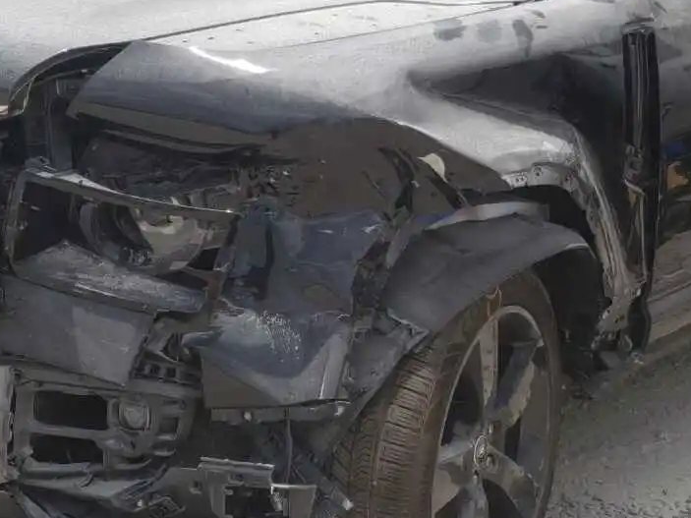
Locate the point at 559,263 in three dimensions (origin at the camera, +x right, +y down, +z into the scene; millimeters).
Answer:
(506, 12, 2966)

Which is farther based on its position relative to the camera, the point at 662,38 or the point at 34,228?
the point at 662,38

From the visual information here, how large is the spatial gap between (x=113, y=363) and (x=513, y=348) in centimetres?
101

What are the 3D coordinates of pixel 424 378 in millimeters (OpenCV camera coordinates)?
(156, 238, 2495)

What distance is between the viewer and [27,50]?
2335mm

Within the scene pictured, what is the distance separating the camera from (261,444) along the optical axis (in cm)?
235

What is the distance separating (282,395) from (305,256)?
0.86 ft

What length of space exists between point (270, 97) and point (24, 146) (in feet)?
1.75

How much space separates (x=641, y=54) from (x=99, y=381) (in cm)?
156

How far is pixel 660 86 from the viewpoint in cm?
309

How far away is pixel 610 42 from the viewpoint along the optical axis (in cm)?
298

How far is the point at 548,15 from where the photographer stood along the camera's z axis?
2.89 metres

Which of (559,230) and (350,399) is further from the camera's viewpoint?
(559,230)

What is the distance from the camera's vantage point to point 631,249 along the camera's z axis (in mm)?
3097

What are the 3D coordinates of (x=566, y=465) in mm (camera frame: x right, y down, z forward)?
(664, 620, 3779)

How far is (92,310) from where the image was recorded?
2340mm

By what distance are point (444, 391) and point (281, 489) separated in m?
0.42

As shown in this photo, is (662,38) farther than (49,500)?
Yes

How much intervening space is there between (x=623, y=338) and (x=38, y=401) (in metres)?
1.52

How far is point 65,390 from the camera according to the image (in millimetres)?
2404

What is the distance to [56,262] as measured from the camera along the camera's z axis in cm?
241
